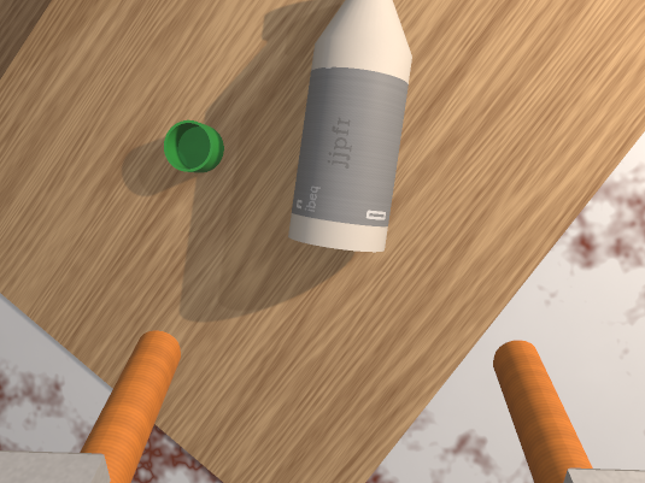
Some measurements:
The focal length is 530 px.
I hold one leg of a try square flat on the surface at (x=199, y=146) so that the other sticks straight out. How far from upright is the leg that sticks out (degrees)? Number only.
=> 0
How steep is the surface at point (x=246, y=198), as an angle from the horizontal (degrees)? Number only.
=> 0
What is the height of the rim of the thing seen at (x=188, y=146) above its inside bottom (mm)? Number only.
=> 18
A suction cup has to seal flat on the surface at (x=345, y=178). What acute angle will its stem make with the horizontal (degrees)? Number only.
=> 83
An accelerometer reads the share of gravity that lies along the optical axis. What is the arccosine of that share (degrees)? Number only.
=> 10
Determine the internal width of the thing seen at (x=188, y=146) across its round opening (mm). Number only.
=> 31
